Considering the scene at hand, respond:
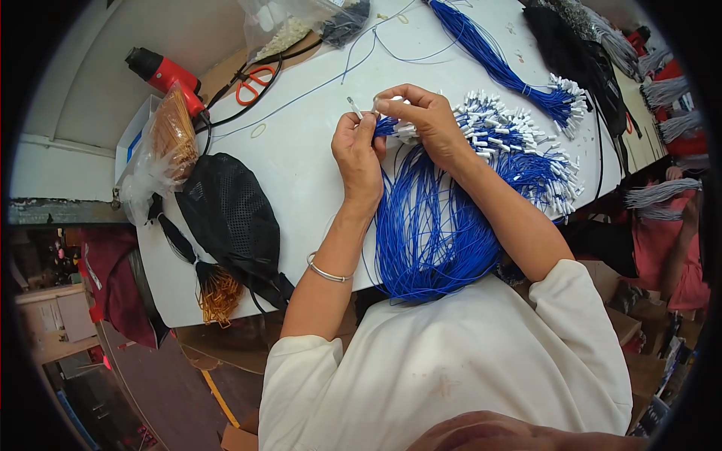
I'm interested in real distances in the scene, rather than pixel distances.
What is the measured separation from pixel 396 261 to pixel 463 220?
10.9cm

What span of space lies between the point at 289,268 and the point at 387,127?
0.25 m

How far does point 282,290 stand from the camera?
0.34 m

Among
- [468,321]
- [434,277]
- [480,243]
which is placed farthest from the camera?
[434,277]

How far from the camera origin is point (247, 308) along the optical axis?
368 millimetres

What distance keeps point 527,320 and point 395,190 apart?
0.787ft

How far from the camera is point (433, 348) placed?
0.21 metres

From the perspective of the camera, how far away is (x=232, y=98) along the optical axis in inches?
14.13

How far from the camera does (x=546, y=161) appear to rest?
0.27 metres

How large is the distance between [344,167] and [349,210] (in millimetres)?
50

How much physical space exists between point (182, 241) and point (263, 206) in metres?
0.23

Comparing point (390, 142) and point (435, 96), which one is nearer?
point (435, 96)

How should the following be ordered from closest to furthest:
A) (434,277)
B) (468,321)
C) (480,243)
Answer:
(468,321)
(480,243)
(434,277)

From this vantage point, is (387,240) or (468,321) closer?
(468,321)

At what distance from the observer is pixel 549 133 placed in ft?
0.86

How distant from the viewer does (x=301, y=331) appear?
27.9cm

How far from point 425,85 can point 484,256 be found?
10.79 inches

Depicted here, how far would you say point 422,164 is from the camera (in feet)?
1.02

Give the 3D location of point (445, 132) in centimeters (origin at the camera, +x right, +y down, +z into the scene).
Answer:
(8.9, -10.5, 22.4)

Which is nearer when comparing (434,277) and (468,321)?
(468,321)

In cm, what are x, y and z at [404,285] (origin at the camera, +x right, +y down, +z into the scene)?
(5.8, 7.9, 31.9)

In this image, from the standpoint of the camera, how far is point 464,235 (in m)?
0.30

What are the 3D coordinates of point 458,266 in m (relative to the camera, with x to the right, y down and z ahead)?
(0.134, 0.051, 0.305)
